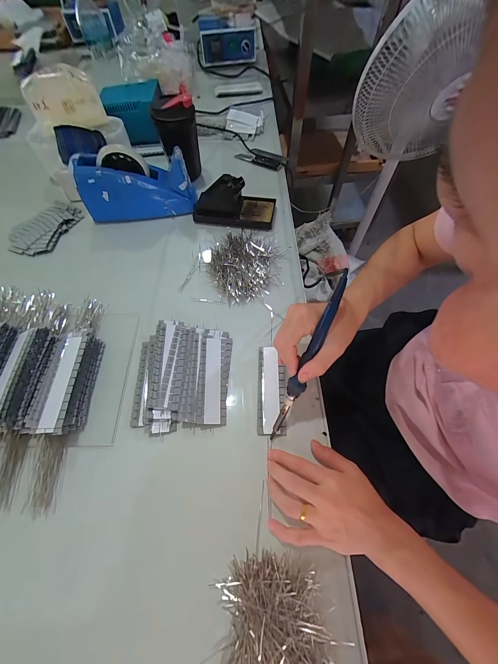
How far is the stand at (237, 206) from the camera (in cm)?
52.8
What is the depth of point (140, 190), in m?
0.494
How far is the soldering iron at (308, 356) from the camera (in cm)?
31.7
